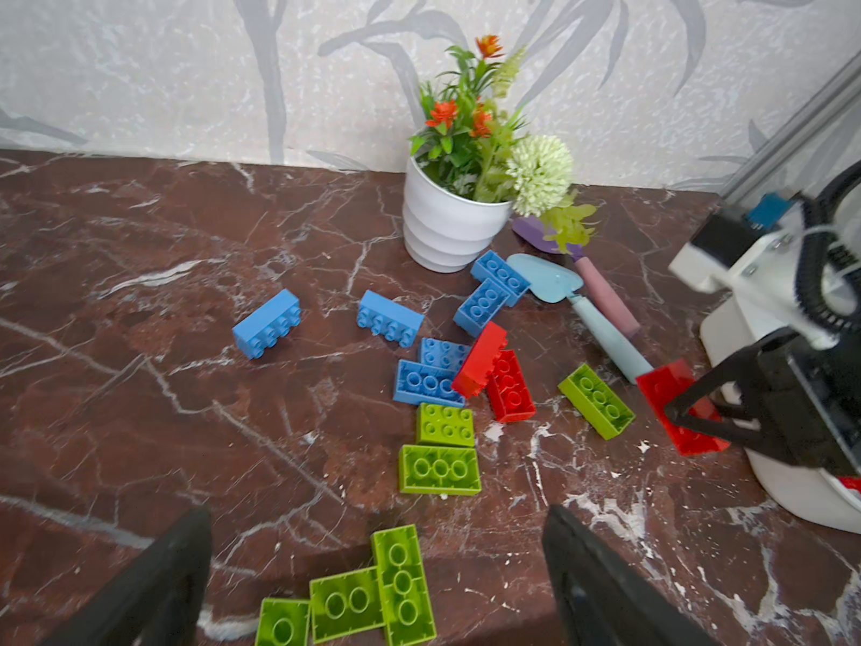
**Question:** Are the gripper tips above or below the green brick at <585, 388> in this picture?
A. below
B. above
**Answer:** A

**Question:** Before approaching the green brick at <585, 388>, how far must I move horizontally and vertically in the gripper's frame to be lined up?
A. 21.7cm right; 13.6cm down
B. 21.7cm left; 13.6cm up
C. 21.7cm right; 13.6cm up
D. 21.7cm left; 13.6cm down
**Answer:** A

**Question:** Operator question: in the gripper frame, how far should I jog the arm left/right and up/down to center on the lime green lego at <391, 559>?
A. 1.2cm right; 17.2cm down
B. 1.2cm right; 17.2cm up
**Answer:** A

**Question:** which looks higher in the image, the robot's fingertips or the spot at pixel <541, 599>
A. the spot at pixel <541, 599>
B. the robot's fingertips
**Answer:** B

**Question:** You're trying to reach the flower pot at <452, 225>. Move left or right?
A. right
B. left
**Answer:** A

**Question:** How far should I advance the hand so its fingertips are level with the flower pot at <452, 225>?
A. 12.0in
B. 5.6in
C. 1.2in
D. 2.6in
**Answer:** A

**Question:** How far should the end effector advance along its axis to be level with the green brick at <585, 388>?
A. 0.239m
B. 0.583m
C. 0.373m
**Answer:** A

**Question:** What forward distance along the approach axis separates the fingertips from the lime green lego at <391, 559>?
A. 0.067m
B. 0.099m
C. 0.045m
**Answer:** B

